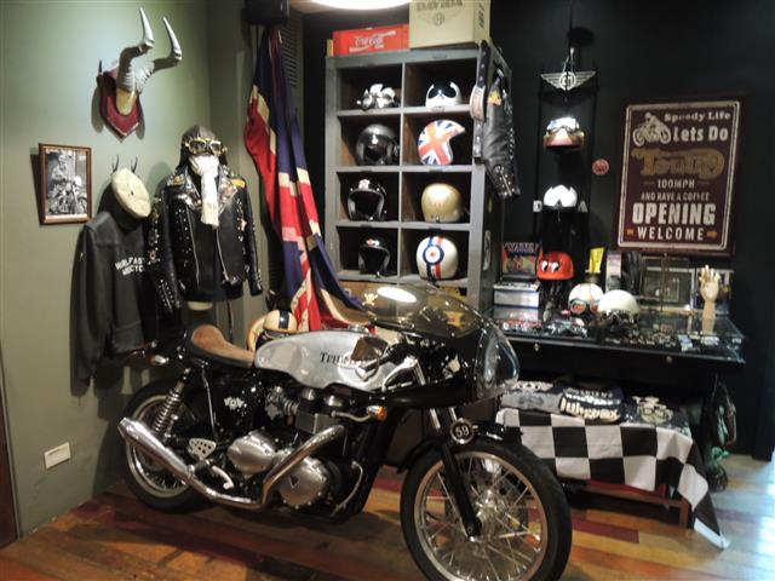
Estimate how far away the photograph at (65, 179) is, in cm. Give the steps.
Endpoints: (63, 145), (63, 224)
Physical size ~ 35.4 cm
Apparent size = 224 - 145 = 79 px
Focal length ~ 540 px
Depth = focal length * physical size / apparent size = 540 * 35.4 / 79 = 242.0 cm
